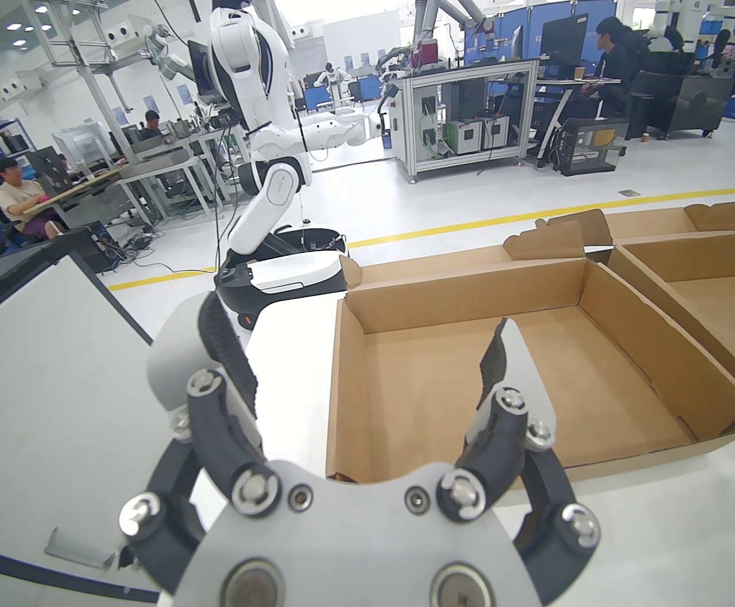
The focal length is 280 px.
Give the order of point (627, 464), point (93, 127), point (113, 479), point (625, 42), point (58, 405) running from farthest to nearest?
point (93, 127)
point (625, 42)
point (113, 479)
point (58, 405)
point (627, 464)

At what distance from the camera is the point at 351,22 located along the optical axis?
3.889 m

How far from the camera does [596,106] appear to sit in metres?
2.369

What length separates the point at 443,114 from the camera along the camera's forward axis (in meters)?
2.816

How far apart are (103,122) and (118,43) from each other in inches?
42.84

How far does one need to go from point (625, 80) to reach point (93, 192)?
5.486 m

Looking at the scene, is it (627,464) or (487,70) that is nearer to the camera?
(627,464)

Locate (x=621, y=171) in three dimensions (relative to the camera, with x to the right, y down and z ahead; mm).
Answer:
(2339, -1204, 2257)

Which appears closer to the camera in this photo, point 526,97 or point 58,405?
point 58,405

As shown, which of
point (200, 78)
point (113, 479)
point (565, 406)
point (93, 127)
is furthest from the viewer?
point (93, 127)

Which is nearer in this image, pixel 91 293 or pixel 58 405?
pixel 58 405

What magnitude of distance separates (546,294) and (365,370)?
25.5cm

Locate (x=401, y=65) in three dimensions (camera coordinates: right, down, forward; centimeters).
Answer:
(46.3, -256.0, 279.2)

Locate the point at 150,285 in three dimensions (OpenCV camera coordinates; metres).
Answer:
(-1.681, -0.174, 2.168)

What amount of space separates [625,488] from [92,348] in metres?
0.682

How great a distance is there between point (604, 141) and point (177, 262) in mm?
3976

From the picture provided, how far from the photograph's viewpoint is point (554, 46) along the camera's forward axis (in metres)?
2.152

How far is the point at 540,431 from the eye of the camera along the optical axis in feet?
0.262

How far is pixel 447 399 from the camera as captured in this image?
291 mm

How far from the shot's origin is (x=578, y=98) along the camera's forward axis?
7.906 feet

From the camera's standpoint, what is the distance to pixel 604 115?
2469mm

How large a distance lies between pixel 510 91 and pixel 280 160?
2.856 m

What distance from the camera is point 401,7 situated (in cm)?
369.3
